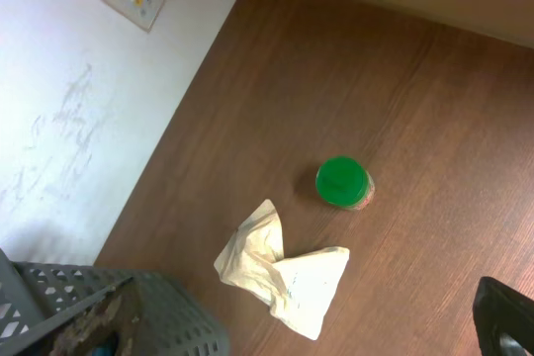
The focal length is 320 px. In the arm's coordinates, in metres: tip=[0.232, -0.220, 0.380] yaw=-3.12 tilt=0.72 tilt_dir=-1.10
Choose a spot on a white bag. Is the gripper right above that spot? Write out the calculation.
White bag: pixel (292, 283)
Going straight down, the gripper lands at: (409, 256)
Error right in the image ≈ -0.158 m
Error up in the image ≈ -0.039 m
Image right, in the arm's axes = (cos(yaw), sin(yaw)) = (cos(-3.12), sin(-3.12)) = (-1.000, -0.022)
Image up, in the arm's axes = (-sin(yaw), cos(yaw)) = (0.022, -1.000)
Move = error right · image right + error up · image up = -0.158 · (-1.000, -0.022) + (-0.039) · (0.022, -1.000) = (0.157, 0.042) m
Target = tip + move = (0.232, -0.220) + (0.157, 0.042) = (0.389, -0.178) m
Length of the move = √(0.157² + 0.042²) = 0.163 m
Lined up (within 0.02 m)? 0.163 ≥ 0.02, so no
